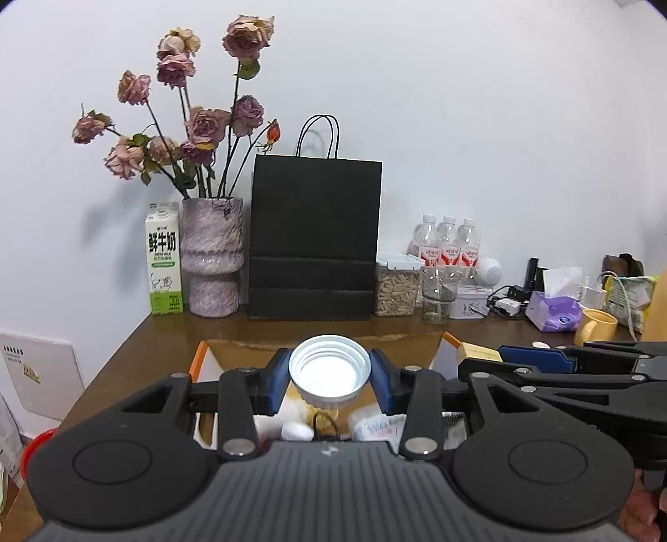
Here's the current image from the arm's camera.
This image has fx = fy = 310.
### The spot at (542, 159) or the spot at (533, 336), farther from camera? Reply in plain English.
The spot at (542, 159), I'd say.

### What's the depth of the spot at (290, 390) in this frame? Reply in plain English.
That's 30.0 centimetres.

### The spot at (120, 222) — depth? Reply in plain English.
The depth is 62.4 centimetres.

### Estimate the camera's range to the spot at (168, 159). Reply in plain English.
Somewhere near 51.3 centimetres.

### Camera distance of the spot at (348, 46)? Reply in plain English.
Somewhere near 60.1 centimetres.

